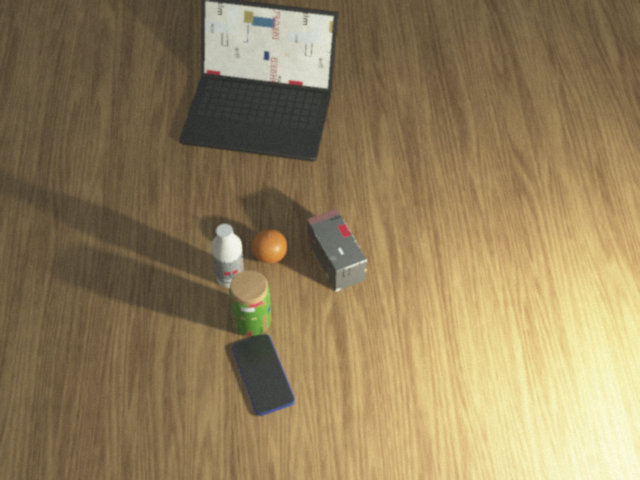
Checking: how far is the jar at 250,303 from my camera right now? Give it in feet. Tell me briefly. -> Roughly 5.7 ft.
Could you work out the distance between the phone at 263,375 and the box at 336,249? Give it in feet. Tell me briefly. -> Around 0.9 ft, point to point.
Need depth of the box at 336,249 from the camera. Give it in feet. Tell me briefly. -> About 6.1 ft from the camera.
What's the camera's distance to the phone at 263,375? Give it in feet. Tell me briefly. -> About 5.8 ft.
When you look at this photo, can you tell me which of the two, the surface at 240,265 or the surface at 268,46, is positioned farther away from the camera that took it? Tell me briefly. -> Looks like the surface at 268,46.
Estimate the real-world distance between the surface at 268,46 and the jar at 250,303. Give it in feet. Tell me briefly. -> Roughly 2.2 ft.
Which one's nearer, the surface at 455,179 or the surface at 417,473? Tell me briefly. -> The surface at 417,473 is closest.
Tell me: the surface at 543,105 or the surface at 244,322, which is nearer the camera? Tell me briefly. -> The surface at 244,322 sits closer.
